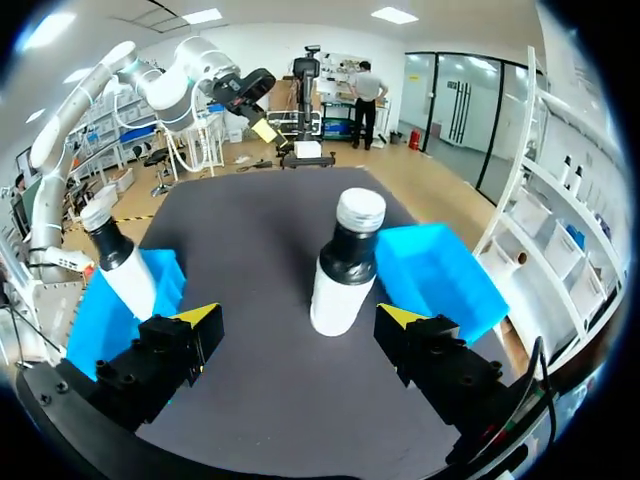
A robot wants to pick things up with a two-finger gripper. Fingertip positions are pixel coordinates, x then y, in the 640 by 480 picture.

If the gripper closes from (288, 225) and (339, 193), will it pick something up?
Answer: No

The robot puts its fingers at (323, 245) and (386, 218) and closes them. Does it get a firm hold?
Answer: Yes

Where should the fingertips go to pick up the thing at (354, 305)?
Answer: [[321, 224], [389, 242]]

